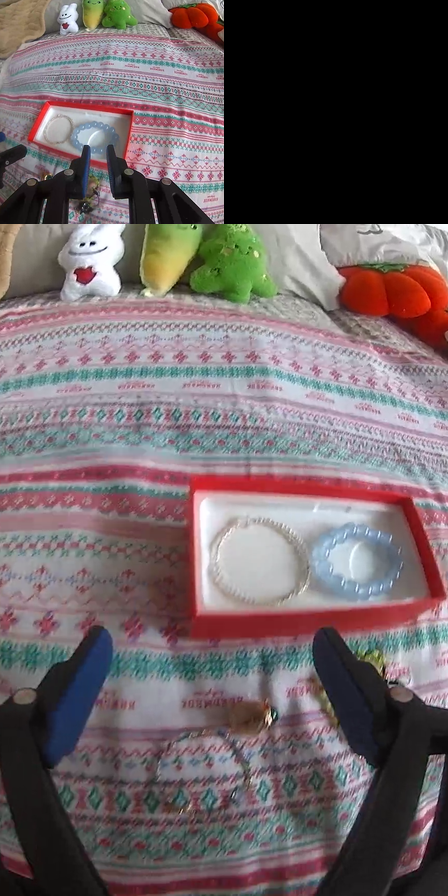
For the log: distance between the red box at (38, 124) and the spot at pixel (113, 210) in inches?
Approximately 8.2 inches.
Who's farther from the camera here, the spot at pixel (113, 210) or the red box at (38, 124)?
I think the red box at (38, 124).
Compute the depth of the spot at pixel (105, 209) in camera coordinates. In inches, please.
Around 6.1 inches.
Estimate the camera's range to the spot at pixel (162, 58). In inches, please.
Around 12.3 inches.
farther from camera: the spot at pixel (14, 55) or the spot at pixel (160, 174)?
The spot at pixel (14, 55) is farther.
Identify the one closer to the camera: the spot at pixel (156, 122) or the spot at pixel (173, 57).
The spot at pixel (156, 122) sits closer.
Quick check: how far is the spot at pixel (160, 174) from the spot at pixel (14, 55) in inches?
Around 30.5 inches, point to point.
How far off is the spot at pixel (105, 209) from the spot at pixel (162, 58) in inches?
Straight line: 15.0 inches.
